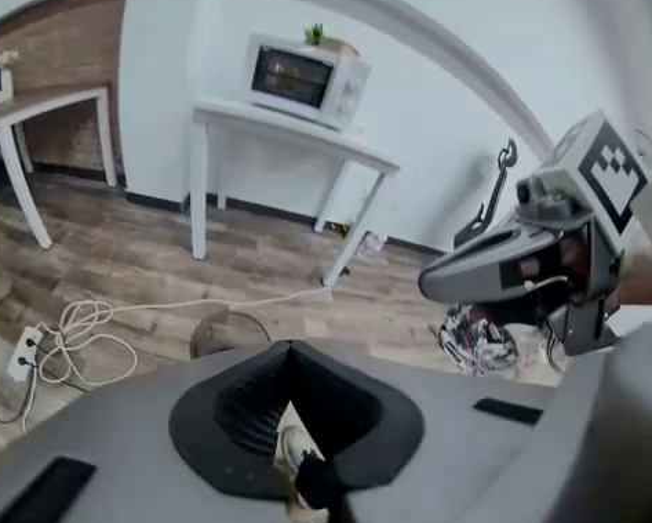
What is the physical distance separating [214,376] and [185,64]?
4.142 ft

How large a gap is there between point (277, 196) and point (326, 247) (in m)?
0.506

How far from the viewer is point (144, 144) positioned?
0.788 meters

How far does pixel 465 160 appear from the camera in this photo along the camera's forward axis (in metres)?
1.389

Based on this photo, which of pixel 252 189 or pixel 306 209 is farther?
pixel 306 209

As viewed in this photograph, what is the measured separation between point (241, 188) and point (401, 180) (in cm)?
115.6

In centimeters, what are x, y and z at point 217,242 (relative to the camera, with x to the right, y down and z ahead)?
(-64.6, -10.9, 112.0)

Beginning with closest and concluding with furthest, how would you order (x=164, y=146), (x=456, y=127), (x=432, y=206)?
(x=164, y=146) < (x=456, y=127) < (x=432, y=206)

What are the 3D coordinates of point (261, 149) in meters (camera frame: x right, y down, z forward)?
(-0.388, -0.701, 1.137)

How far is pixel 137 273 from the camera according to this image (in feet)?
2.499

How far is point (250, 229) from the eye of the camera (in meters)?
1.314

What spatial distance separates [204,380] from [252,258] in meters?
1.155

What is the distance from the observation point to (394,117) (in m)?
1.119

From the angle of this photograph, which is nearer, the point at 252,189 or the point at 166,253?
the point at 166,253

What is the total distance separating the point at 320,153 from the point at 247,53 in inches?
30.55

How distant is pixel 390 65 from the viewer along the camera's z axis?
88.9cm

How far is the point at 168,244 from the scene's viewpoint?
3.132 feet

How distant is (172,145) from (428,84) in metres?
1.568

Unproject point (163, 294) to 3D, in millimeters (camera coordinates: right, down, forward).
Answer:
(-736, 170, 772)

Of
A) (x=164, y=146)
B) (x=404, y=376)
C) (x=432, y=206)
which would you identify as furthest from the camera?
(x=432, y=206)

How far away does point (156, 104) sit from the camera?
0.668 metres

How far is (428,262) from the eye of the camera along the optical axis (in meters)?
1.937

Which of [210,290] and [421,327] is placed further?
[421,327]
